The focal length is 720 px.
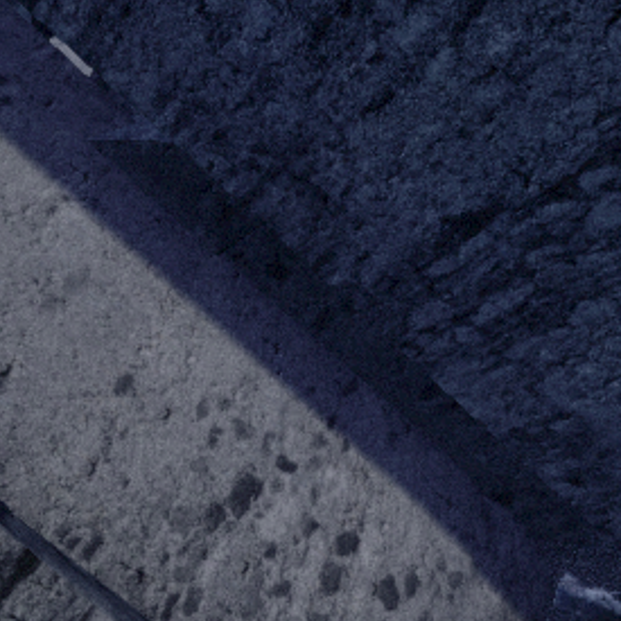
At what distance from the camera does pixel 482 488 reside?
593cm

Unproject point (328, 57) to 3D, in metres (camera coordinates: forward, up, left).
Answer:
(3.59, 1.31, -0.09)

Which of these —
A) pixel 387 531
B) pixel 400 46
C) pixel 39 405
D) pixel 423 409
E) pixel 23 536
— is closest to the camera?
pixel 23 536

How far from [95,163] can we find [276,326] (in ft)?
5.66

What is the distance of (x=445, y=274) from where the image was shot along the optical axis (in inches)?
167

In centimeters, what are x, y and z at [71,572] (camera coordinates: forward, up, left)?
(328, -112, 104)

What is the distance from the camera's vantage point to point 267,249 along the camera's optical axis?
5194mm

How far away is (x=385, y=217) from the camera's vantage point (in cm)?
413

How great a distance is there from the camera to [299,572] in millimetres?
4636

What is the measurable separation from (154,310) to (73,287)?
0.55 m

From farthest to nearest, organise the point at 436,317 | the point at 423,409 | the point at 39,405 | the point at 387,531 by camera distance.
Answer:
the point at 423,409
the point at 387,531
the point at 436,317
the point at 39,405

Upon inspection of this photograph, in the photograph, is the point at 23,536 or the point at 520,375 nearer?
the point at 23,536

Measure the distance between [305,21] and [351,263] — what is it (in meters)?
1.52

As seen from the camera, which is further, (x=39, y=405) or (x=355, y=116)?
(x=39, y=405)

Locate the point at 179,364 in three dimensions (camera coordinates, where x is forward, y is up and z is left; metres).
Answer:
(4.71, -0.33, 0.84)

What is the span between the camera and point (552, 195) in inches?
143

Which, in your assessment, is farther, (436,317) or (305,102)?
(436,317)

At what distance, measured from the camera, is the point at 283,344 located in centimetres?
530

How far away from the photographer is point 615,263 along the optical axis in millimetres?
3765

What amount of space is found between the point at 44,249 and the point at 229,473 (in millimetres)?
1800

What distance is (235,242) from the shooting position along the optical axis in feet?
17.1

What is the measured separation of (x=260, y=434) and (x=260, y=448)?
0.09m

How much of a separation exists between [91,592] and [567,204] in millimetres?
2843
